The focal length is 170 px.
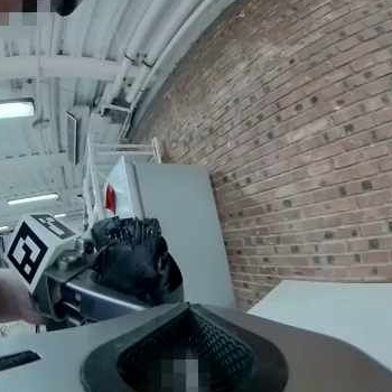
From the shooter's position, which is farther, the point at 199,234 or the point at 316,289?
the point at 199,234

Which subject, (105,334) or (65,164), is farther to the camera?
(65,164)

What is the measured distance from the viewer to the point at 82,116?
5.444 ft

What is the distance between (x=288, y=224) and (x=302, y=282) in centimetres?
30.4

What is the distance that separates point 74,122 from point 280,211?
7.217ft

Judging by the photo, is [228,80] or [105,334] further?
[228,80]

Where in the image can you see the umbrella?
(131, 256)

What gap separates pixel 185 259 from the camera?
825 mm

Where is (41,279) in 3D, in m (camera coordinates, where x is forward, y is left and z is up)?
(0.123, 0.160, -0.081)

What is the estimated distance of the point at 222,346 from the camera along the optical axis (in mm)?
65

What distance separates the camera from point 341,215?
1.953 feet

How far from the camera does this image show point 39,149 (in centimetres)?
211.0

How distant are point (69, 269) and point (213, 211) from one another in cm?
94.2

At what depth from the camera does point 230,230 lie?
105.9 cm

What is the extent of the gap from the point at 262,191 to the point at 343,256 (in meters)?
0.504

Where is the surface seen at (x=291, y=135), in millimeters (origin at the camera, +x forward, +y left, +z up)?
(744, -453, 299)

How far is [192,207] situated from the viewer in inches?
37.34

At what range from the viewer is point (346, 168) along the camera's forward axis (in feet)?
1.882
